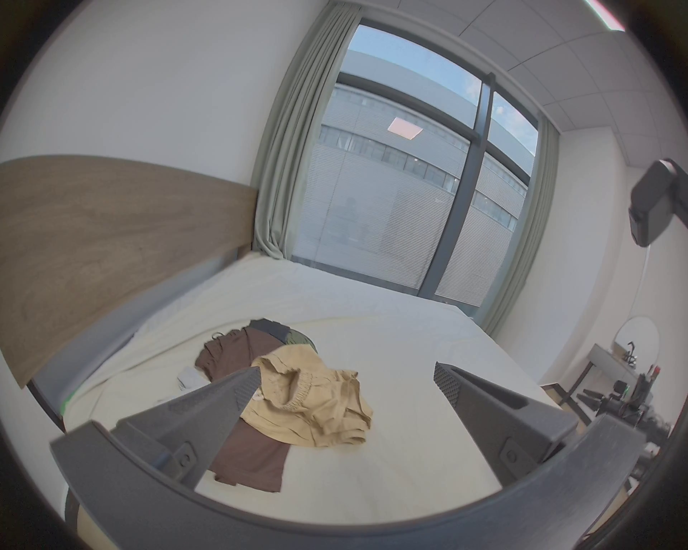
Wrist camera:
The spot at pixel 352,406 sits 42 centimetres from the camera.
The spot at pixel 259,298 sits 79 centimetres from the camera.
The spot at pixel 352,185 sits 138 centimetres from the camera.
The spot at pixel 415,204 sits 149 centimetres from the camera.
The spot at pixel 504,270 sits 149 centimetres from the camera.
The spot at pixel 506,189 sits 140 centimetres from the camera.
